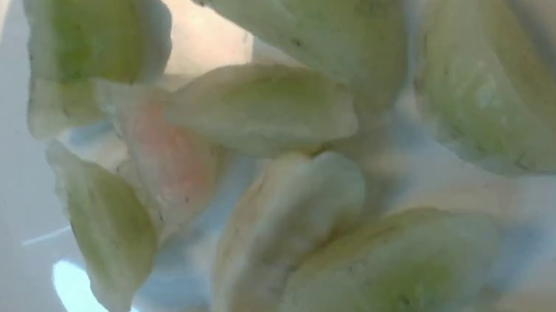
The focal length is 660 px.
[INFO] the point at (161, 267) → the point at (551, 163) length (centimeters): 11.5
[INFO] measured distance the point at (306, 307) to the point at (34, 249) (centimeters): 9.7
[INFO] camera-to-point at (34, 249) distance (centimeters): 22.0
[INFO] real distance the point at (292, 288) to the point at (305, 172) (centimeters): 3.3
